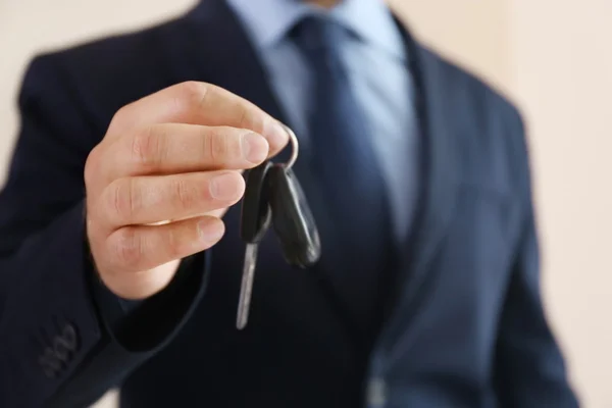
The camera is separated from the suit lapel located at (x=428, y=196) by 67.7 centimetres.
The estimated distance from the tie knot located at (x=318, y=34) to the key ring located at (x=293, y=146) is 15.5 centimetres.
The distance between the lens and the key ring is 48.1 centimetres.
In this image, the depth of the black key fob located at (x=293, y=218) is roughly 45.9 centimetres.
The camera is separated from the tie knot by 61.2 centimetres.
